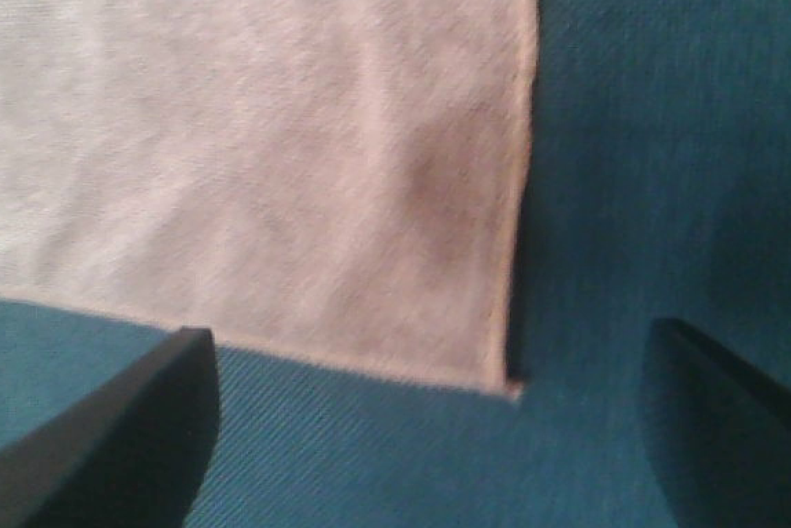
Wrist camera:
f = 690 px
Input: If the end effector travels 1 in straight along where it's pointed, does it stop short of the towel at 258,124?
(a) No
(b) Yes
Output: b
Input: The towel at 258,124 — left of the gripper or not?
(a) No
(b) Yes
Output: b
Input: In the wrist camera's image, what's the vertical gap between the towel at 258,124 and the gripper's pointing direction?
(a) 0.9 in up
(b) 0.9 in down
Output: a
